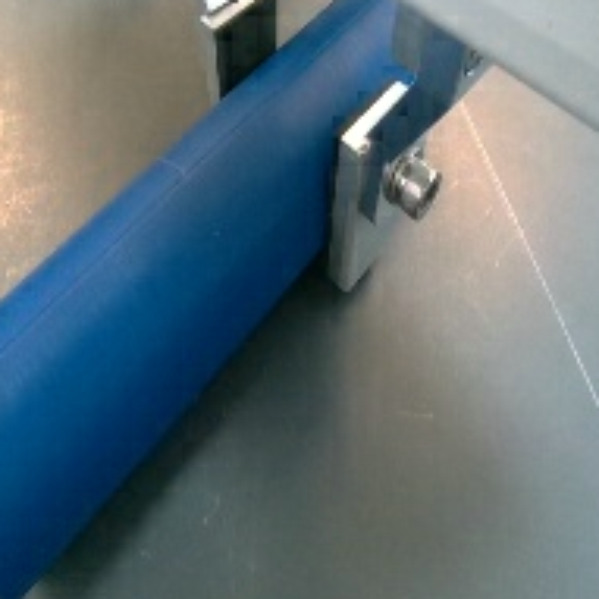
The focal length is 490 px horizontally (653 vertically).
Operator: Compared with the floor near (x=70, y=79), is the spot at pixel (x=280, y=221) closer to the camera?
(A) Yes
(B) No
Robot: A
